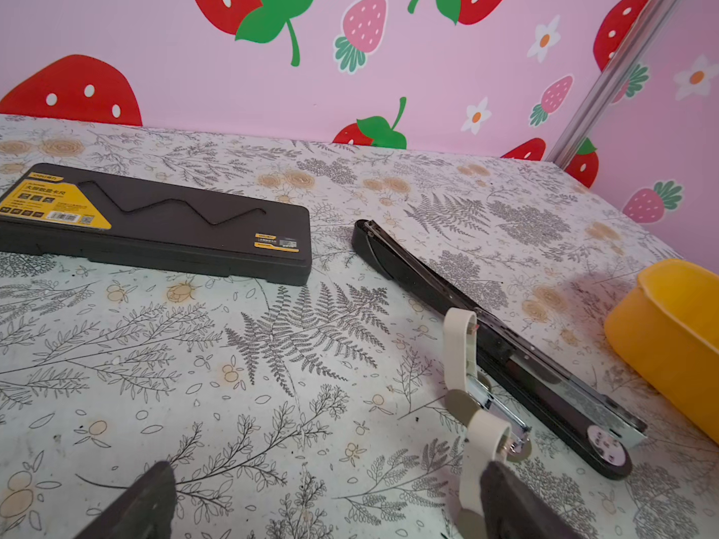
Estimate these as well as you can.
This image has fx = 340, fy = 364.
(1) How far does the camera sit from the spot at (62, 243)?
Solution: 24.2 centimetres
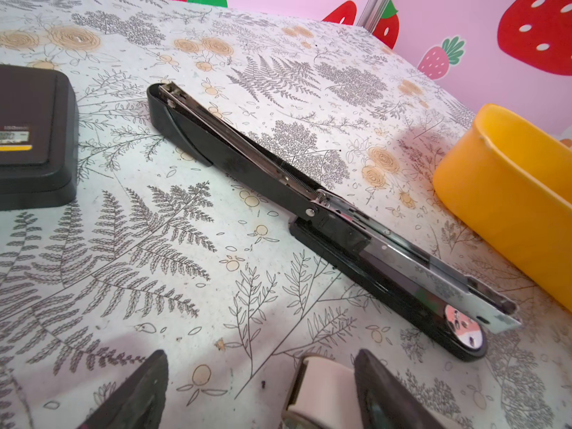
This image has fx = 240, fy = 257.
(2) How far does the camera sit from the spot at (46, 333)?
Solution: 9.3 centimetres
